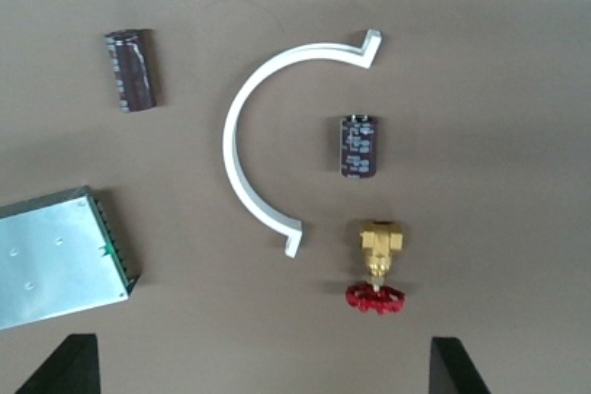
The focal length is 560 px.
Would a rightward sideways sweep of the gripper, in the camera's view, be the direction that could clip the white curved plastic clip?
yes
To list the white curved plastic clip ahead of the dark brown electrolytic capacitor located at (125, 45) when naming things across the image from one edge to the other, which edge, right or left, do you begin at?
right
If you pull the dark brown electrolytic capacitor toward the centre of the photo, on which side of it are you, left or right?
right
